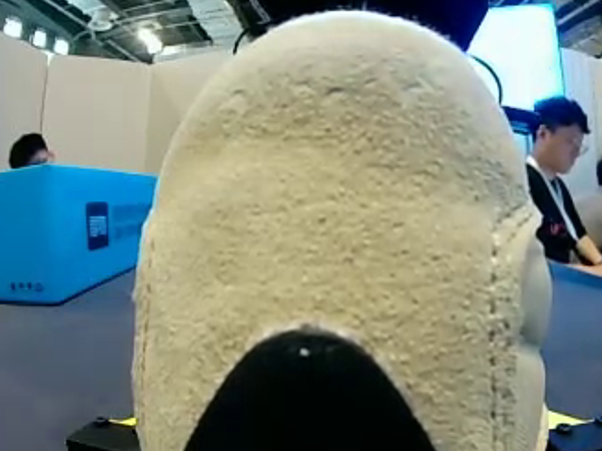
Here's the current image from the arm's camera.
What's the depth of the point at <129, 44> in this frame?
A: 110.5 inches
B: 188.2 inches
B
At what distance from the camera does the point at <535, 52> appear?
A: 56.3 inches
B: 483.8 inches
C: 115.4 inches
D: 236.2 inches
A
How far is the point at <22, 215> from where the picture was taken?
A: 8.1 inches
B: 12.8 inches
B
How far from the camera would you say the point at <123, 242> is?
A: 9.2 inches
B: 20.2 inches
B
